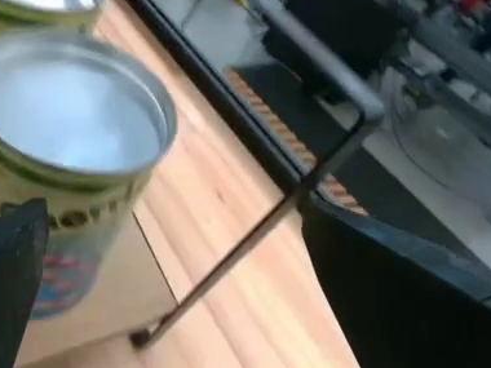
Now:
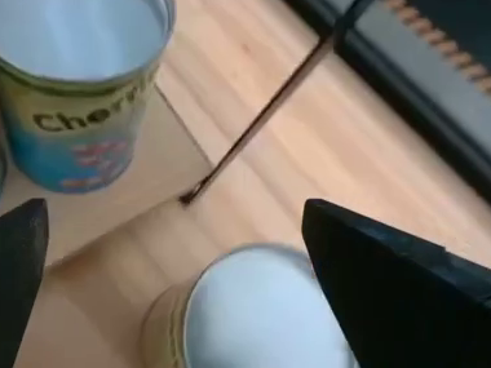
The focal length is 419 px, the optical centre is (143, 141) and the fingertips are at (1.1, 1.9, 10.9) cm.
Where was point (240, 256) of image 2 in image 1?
out of view
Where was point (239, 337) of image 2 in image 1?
out of view
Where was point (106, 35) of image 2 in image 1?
[102, 136]
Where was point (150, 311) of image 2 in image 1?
out of view
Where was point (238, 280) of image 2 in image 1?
out of view
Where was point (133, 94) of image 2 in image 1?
[116, 204]
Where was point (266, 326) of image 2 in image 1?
out of view
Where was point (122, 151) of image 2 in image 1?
[83, 273]
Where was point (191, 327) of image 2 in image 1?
out of view
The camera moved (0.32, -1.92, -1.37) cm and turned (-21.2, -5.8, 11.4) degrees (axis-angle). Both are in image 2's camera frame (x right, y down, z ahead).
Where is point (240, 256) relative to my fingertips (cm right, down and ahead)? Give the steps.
Same point in image 1: out of view, so can't triangulate
Estimated depth ≈ 16.3 cm
Right of the camera = (x - centre x) · depth / focal length = (240 - 143) · 16.3 / 419 = 3.8 cm
Down from the camera = (y - centre y) · depth / focal length = (256 - 141) · 16.3 / 419 = 4.5 cm
Offset = (right, down, depth) - fingertips = (3.8, 4.5, 16.3) - (1.1, 1.9, 10.9) = (2.7, 2.6, 5.4) cm
Between the fingers? no
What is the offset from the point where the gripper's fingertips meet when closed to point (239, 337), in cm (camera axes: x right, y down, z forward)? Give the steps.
Same point in image 1: out of view, so can't triangulate
Estimated depth ≈ 14.8 cm
Right of the camera = (x - centre x) · depth / focal length = (239 - 143) · 14.8 / 419 = 3.4 cm
Down from the camera = (y - centre y) · depth / focal length = (337 - 141) · 14.8 / 419 = 6.9 cm
Offset = (right, down, depth) - fingertips = (3.4, 6.9, 14.8) - (1.1, 1.9, 10.9) = (2.3, 5.0, 3.9) cm
Between the fingers? no
